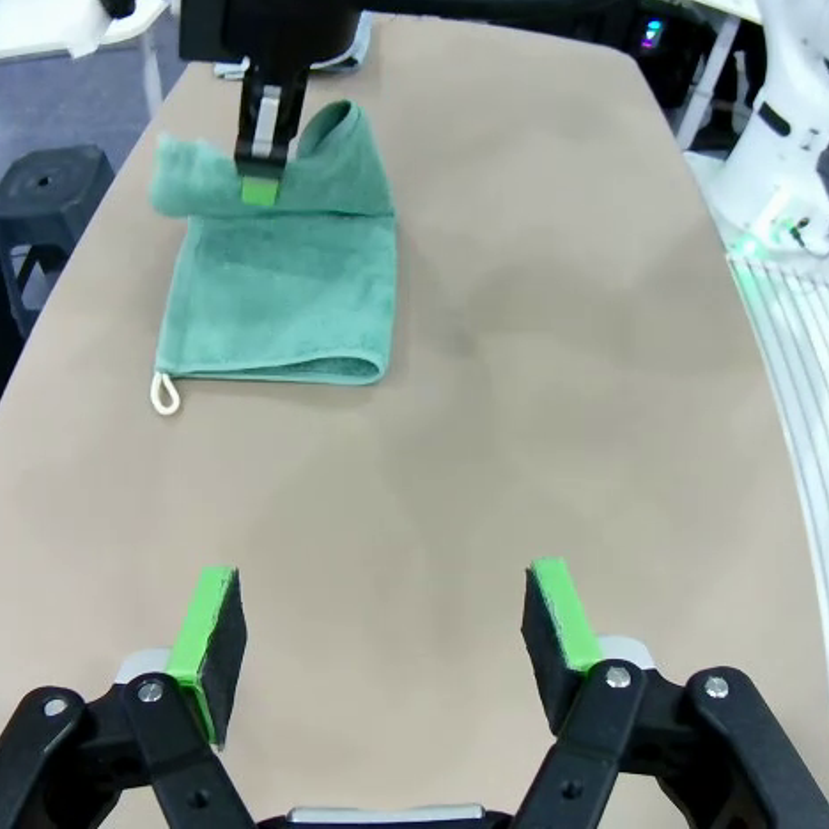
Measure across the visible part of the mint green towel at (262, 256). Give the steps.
Real size ~ 17.9 cm
Endpoints: (176, 270), (393, 236)
Size in pixels = sqrt((393 - 176)**2 + (270 - 236)**2) = 220 px
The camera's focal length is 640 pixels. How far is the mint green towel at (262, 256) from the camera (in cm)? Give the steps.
Depth = focal length * real size / size in pixels = 640 * 17.9 / 220 = 52.1 cm
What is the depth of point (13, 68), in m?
2.39
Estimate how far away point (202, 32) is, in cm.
26.7
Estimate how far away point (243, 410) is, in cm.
42.5
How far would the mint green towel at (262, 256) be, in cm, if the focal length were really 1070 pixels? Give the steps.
Depth = focal length * real size / size in pixels = 1070 * 17.9 / 220 = 87.1 cm
